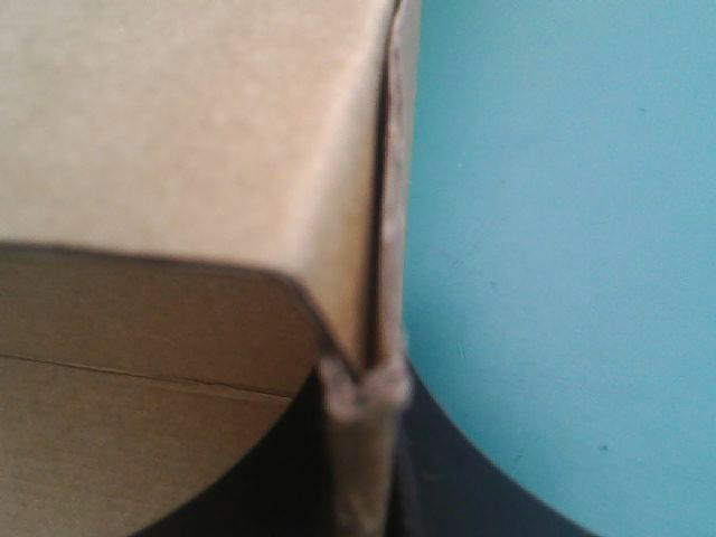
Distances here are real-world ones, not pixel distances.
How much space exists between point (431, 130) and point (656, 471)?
0.659 feet

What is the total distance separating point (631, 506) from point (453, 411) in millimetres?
85

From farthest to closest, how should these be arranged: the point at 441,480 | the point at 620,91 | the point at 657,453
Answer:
1. the point at 620,91
2. the point at 657,453
3. the point at 441,480

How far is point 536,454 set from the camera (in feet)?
0.847

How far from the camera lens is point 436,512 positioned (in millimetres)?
64

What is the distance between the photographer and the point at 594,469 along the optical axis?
0.827ft

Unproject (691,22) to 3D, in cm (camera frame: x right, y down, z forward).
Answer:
(18.1, -11.9, 30.2)

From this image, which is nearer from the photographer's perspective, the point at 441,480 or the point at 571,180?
the point at 441,480

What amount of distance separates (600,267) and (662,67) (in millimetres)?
117

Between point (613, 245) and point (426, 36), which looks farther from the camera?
point (426, 36)

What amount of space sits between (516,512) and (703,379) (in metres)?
0.238

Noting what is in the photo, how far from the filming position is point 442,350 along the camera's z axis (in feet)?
0.917

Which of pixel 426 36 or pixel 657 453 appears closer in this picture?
pixel 657 453

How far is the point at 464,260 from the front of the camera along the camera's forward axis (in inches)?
11.45

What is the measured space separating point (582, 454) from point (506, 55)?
215mm

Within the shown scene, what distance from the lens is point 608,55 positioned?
1.006 ft

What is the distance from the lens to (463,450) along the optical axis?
3.16 inches

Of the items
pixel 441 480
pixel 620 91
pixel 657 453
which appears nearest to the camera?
pixel 441 480

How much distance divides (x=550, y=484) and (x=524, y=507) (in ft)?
0.706

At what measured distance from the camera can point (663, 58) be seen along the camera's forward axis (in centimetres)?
30.0

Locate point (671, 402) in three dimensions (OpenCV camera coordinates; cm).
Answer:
(14.3, 7.3, 25.4)

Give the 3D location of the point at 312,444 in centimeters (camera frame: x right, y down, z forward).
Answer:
(-0.6, 2.9, 8.1)

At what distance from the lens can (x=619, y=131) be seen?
0.293 m
